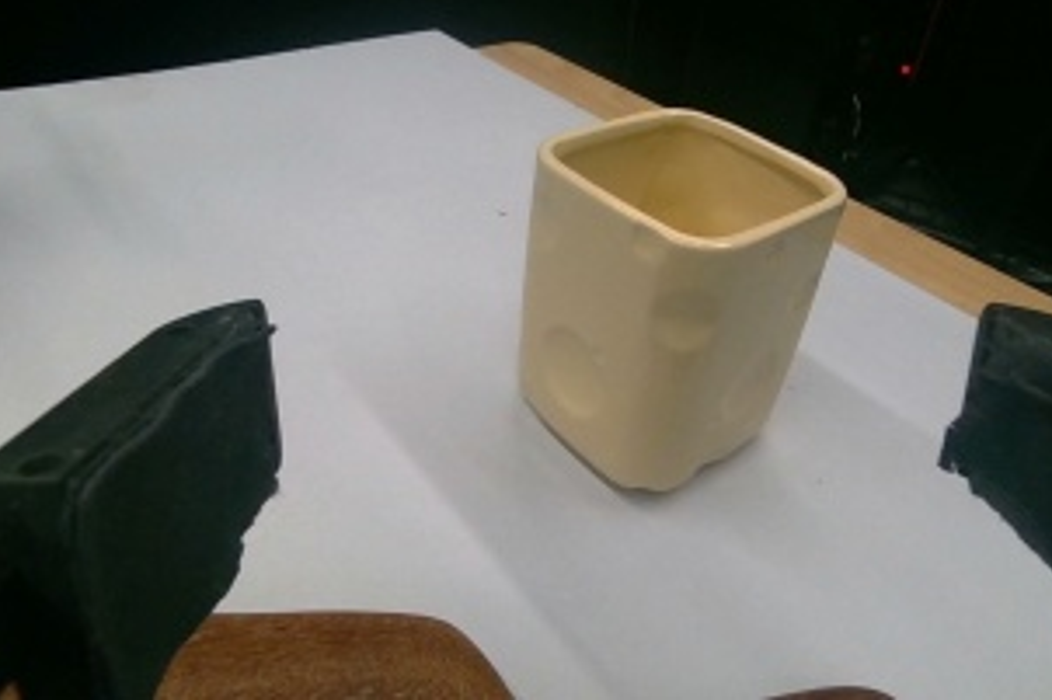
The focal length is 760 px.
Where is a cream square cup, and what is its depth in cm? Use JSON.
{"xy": [618, 377], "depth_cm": 24.1}
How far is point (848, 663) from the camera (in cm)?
22.5
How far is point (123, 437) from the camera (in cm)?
6.1
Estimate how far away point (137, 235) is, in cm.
37.8
